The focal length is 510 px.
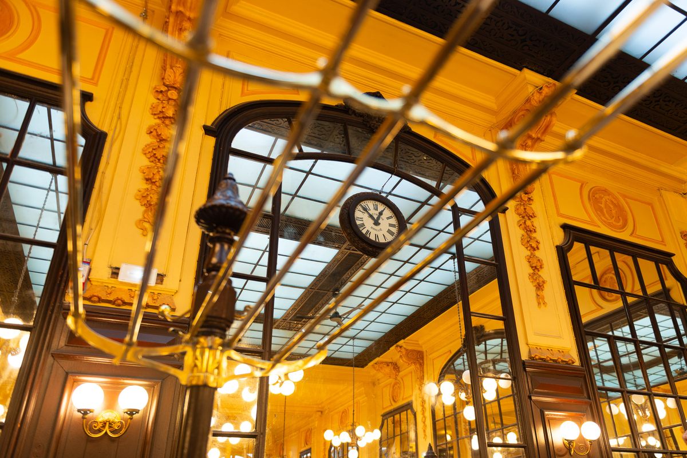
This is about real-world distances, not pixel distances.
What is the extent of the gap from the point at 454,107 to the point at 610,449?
4.03 m

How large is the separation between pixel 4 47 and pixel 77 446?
322cm

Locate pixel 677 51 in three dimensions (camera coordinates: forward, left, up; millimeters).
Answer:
(676, -445, 237)

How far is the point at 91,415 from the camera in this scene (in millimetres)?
3148

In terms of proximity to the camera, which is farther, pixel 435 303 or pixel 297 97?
pixel 435 303

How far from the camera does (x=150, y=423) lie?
10.7ft

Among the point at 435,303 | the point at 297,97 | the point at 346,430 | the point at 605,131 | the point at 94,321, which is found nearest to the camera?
the point at 94,321

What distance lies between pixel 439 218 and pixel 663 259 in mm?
3005

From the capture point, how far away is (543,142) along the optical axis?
667 centimetres

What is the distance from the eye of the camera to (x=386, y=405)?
476 inches

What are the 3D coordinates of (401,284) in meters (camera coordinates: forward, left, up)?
(1.02, -0.12, -0.11)

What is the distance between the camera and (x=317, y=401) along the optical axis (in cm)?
1270

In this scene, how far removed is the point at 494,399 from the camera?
552 centimetres

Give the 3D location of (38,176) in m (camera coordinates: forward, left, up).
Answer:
(3.96, 2.38, 0.41)

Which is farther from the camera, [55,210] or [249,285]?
[249,285]

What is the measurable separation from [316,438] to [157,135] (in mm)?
11134

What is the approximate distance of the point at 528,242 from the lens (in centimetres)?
566

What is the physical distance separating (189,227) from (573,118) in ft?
16.9

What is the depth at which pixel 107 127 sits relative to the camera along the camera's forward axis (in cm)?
418

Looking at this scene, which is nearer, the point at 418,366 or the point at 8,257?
the point at 8,257

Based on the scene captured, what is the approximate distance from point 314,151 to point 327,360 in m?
7.58

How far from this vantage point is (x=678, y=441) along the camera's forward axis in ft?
18.2

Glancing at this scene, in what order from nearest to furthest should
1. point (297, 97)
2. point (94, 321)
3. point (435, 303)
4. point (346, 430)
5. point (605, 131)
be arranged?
point (94, 321)
point (297, 97)
point (605, 131)
point (435, 303)
point (346, 430)
